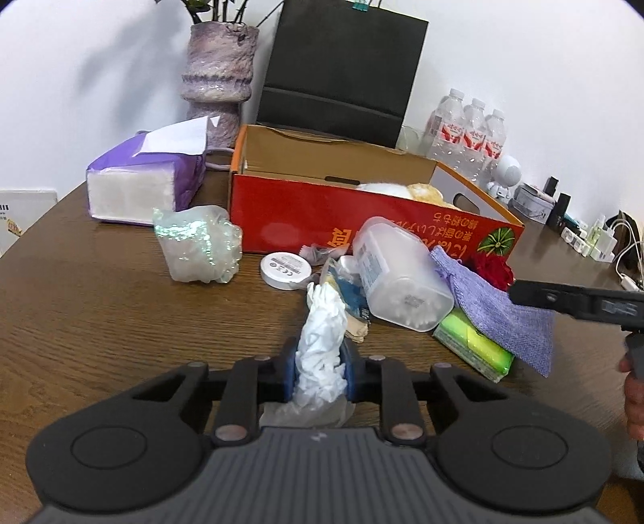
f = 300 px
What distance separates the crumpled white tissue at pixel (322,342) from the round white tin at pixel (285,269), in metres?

0.117 metres

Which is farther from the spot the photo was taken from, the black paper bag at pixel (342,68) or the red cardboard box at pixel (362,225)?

The black paper bag

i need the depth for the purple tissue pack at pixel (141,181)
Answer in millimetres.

228 millimetres

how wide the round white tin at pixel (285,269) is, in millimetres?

41 millimetres

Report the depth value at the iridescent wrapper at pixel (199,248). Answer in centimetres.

18.4 centimetres

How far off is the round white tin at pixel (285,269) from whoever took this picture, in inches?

9.3 inches

